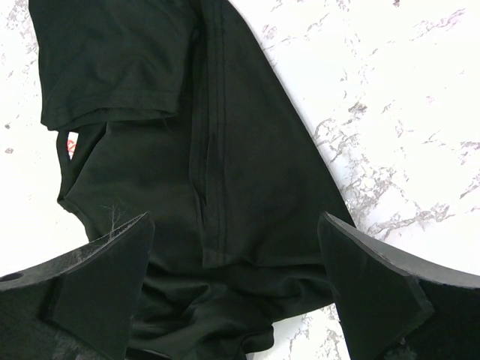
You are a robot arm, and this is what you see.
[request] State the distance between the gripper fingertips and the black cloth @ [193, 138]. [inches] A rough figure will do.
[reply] About 5 inches from the black cloth @ [193, 138].
